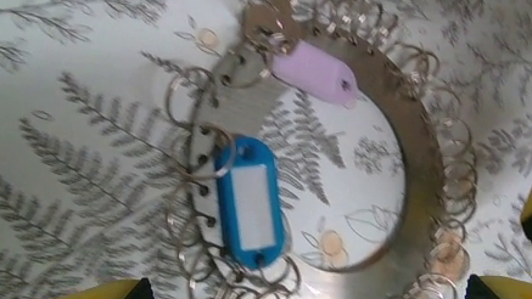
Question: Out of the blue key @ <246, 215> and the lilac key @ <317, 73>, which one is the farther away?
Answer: the lilac key

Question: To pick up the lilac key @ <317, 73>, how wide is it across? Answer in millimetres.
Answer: 21mm

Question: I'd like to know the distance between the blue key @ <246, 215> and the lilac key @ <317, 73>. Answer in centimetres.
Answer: 7.5cm

